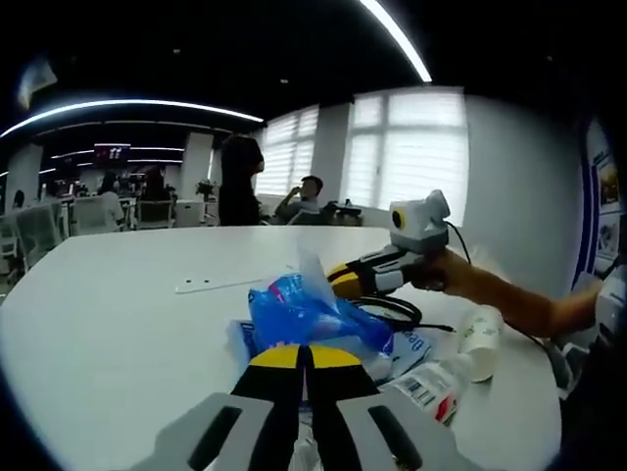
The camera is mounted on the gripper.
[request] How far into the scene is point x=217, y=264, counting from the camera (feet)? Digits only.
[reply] 1.4
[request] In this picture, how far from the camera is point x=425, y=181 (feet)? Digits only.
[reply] 6.6
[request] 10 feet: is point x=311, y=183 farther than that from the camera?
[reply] no
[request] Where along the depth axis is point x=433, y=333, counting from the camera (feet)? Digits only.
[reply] 0.8
